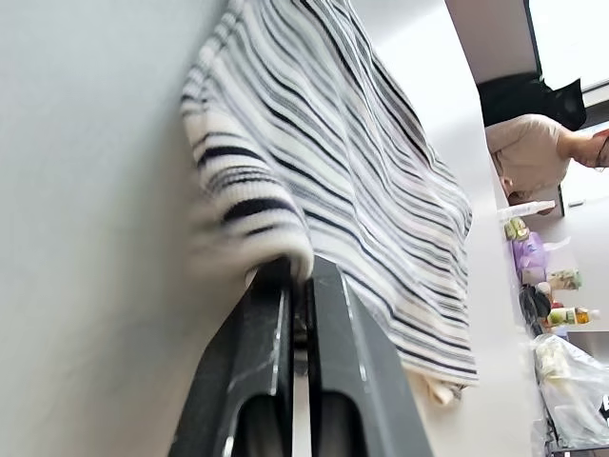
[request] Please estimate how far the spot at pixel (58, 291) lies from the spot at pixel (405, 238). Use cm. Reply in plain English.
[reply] The spot at pixel (58, 291) and the spot at pixel (405, 238) sit about 19.9 centimetres from each other.
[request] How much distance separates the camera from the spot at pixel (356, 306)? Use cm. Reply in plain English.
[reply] The spot at pixel (356, 306) has a depth from the camera of 7.0 centimetres.
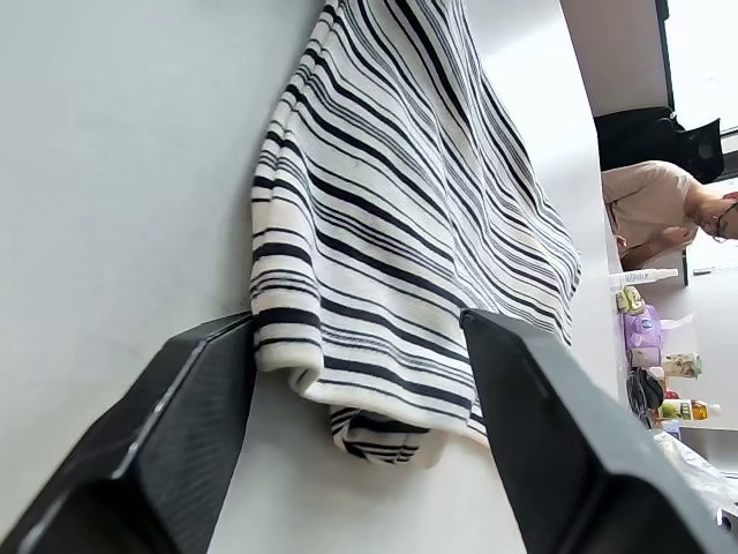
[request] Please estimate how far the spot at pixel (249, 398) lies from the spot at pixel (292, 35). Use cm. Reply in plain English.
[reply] The spot at pixel (249, 398) and the spot at pixel (292, 35) sit about 12.8 centimetres from each other.
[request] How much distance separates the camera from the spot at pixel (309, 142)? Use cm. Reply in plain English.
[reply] The spot at pixel (309, 142) has a depth from the camera of 11.8 centimetres.
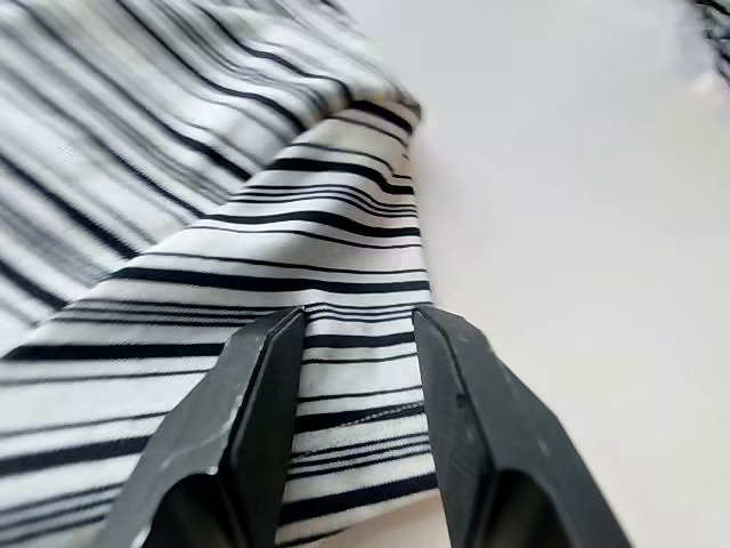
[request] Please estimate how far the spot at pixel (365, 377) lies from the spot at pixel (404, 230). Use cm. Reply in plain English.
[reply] The spot at pixel (365, 377) and the spot at pixel (404, 230) sit about 5.4 centimetres from each other.
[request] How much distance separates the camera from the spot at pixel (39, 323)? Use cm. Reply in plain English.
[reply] The spot at pixel (39, 323) has a depth from the camera of 7.7 centimetres.
